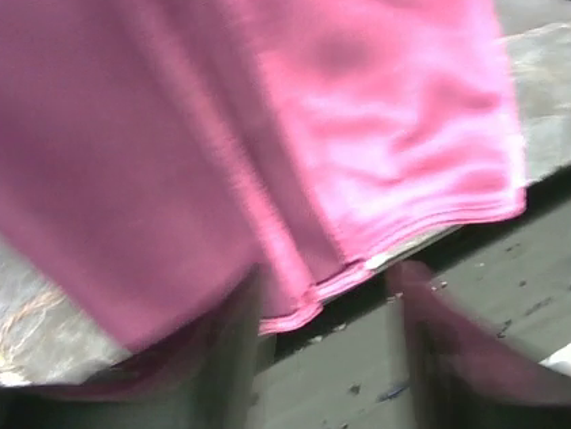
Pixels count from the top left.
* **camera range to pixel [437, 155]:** 0.196 m
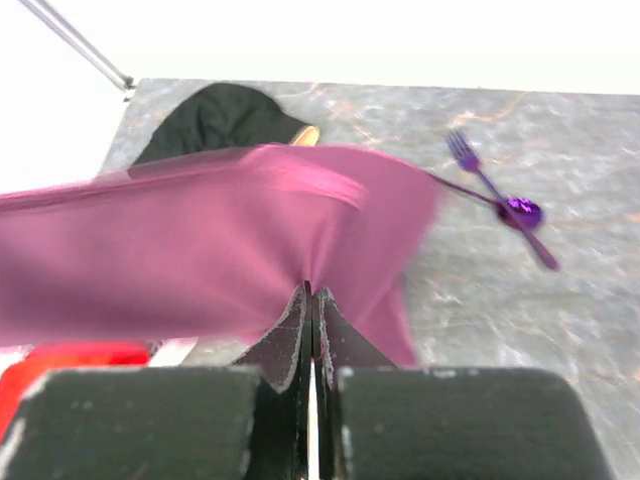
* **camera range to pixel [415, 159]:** 0.544 m
